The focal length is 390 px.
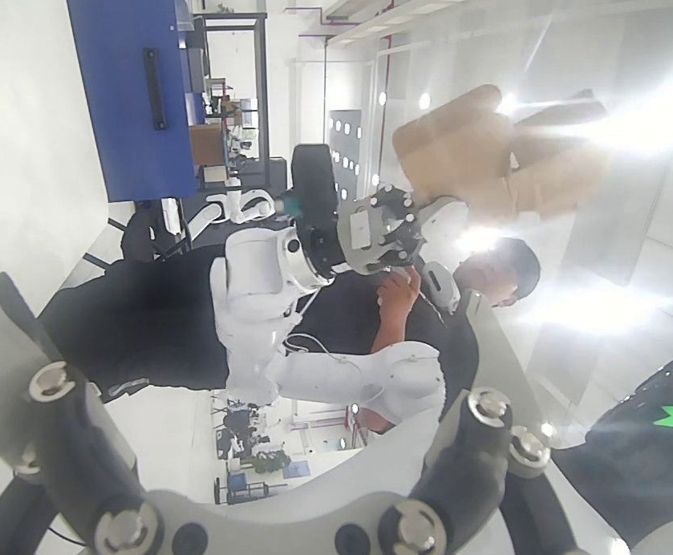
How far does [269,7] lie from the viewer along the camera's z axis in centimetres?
669.5

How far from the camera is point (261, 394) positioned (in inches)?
27.90

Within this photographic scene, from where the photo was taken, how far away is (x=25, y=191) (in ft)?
1.18

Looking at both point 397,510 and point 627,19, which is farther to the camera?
point 627,19

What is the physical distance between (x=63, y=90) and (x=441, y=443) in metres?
0.63

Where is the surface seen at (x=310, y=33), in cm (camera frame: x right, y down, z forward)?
(-46.4, -459.2, 710.7)

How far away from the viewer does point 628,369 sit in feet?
14.80

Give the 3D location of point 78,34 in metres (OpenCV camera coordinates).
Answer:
(-0.430, -0.413, 0.569)

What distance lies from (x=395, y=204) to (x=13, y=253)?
1.226ft

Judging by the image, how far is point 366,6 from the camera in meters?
7.22

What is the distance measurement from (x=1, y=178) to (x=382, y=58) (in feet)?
27.76

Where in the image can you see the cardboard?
[475,152]

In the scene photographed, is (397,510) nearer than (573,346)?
Yes

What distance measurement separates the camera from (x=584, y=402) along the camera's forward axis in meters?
4.90

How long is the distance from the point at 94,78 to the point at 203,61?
566 millimetres

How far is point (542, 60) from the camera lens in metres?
5.05

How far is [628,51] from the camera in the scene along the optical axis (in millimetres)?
4216

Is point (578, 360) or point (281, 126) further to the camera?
point (281, 126)
